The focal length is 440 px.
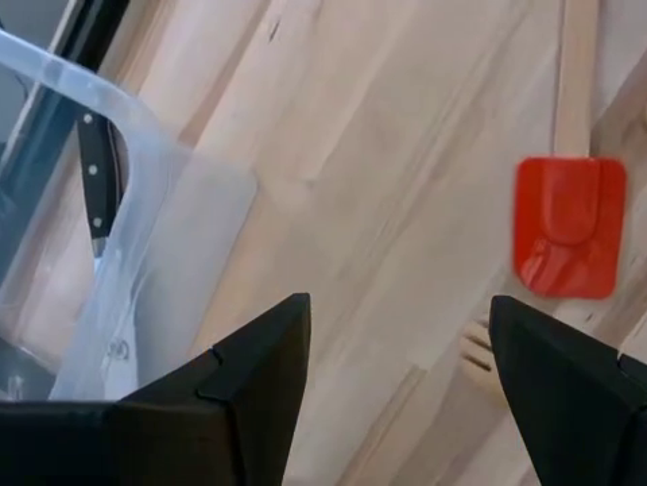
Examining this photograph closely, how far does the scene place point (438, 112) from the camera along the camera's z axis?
10.92 inches

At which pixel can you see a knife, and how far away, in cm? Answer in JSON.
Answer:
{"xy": [95, 161], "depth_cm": 32.5}

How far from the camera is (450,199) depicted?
0.279 meters

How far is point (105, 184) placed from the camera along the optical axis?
32.4cm

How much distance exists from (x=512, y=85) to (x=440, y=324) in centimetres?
16.0

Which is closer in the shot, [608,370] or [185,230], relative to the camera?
[608,370]

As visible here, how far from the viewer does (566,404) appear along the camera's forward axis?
0.228 ft

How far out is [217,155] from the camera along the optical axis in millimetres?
318

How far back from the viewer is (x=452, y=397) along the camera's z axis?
28.7cm

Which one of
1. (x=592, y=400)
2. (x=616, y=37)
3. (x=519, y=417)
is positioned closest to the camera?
(x=592, y=400)

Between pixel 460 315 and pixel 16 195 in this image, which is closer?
pixel 460 315

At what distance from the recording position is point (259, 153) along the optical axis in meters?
0.310

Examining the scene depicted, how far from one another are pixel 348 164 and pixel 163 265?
0.157 m

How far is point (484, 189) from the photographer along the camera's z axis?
27.3 centimetres

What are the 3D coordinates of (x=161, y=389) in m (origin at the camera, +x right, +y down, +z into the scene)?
(-0.023, 0.021, 0.065)

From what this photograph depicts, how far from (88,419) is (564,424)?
0.071 m

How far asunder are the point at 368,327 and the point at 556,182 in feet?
0.499

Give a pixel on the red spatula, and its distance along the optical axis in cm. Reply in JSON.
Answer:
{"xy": [573, 222], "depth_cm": 25.4}

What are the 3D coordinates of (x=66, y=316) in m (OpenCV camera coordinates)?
(-0.200, 0.058, 0.358)
